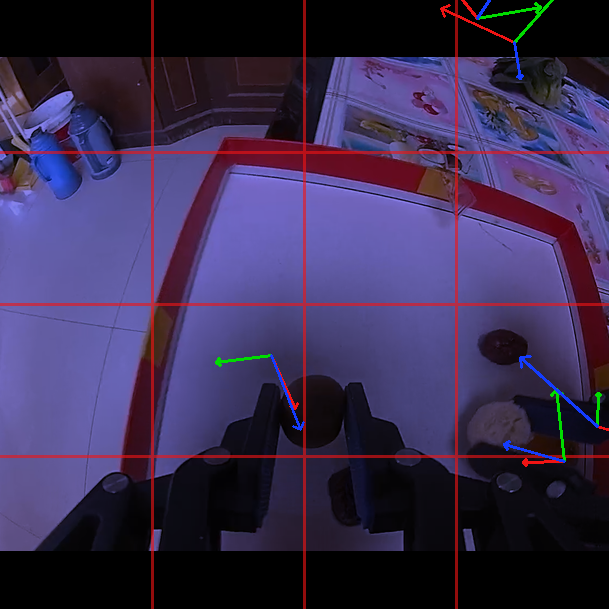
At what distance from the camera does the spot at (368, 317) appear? Approximately 6.7 inches
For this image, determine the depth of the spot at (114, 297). Approximately 39.3 inches
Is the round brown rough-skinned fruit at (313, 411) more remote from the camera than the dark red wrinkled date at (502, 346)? No
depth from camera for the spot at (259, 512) Approximately 2.6 inches
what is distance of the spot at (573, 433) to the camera Approximately 4.1 inches
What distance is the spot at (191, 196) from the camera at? Approximately 46.5 inches
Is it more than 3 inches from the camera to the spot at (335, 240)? Yes
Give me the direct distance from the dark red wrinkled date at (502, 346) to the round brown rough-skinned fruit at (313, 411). Approximately 4.5 inches
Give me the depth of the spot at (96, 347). Approximately 36.3 inches
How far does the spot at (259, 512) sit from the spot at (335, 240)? Approximately 5.9 inches
